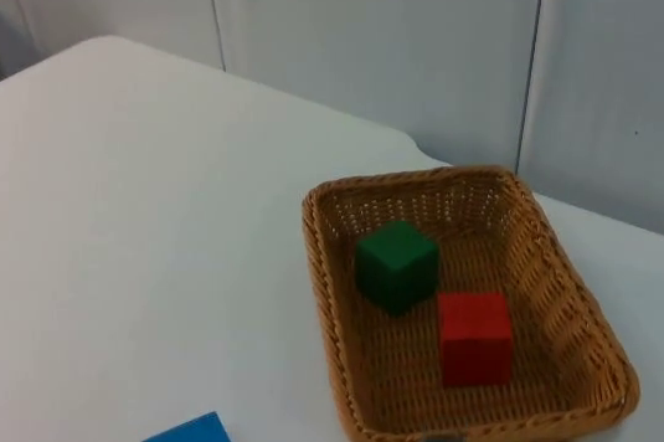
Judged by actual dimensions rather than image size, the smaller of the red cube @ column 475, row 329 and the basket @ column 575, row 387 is the red cube.
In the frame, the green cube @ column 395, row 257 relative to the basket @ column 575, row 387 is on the left.
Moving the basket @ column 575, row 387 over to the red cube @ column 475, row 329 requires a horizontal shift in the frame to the left.
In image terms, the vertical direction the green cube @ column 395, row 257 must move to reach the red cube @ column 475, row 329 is down.
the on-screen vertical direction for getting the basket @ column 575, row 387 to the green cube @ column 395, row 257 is up
